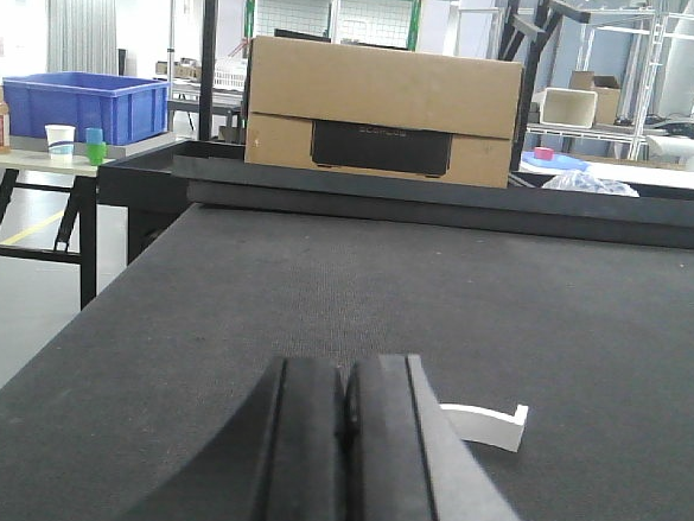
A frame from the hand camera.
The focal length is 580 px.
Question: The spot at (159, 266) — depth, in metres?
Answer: About 0.685 m.

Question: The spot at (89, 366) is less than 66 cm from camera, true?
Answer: Yep.

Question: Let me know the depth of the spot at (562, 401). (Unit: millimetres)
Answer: About 477 mm.

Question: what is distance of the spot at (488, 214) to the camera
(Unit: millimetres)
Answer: About 988 mm.

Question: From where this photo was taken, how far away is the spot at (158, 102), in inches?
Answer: About 66.8 in.

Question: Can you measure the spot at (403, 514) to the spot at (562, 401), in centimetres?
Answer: About 44.1 cm.

